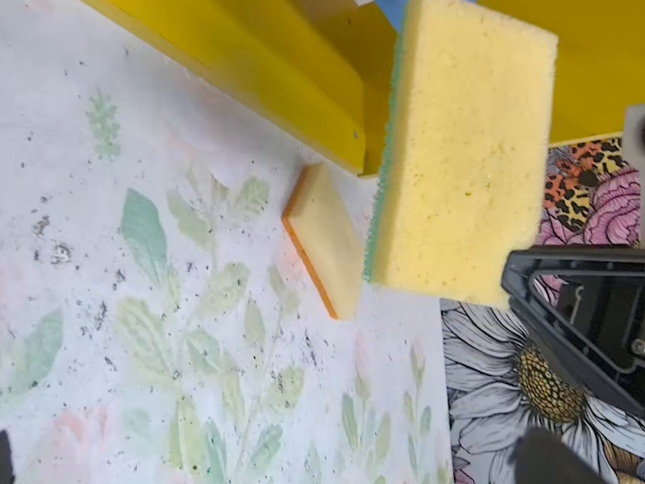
the yellow-orange sponge at (325, 242) len:
126 millimeters
